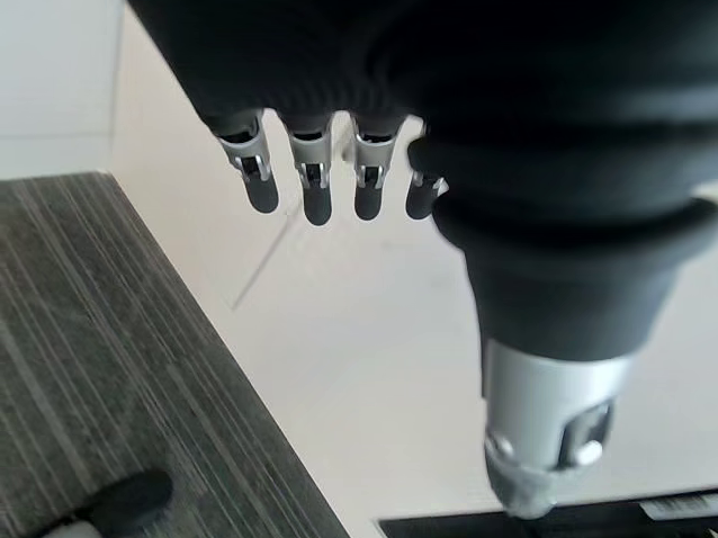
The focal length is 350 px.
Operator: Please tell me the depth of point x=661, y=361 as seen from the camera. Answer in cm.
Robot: 24 centimetres from the camera.
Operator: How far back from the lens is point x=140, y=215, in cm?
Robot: It's roughly 71 centimetres from the lens.
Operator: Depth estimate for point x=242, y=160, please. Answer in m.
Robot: The depth is 0.14 metres.
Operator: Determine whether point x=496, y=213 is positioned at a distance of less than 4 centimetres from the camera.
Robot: no
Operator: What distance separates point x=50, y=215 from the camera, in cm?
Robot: Maybe 62 centimetres.
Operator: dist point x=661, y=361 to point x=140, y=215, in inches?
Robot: Somewhere around 32 inches.
